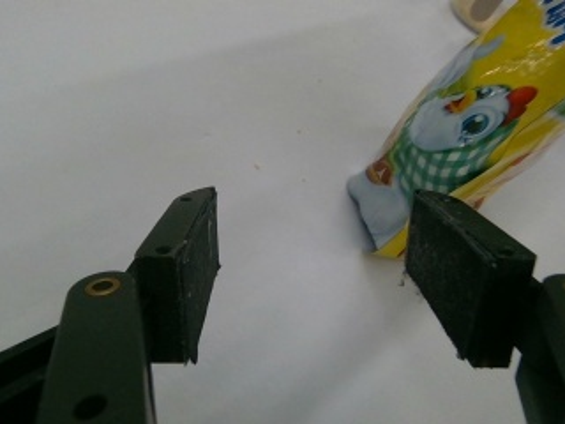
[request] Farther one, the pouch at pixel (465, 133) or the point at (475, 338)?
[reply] pouch at pixel (465, 133)
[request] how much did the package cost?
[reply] can't tell from the photo
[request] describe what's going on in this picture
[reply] a gripper with two dark, blocky fingers is open over a white surface. to the right there's a colorful, mostly yellow package with a cartoon bird on it, and part of a beige object peeks in at the top. a few tiny specks are scattered on the surface.
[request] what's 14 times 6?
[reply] 84
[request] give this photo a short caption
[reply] open gripper beside a cartoon-printed package
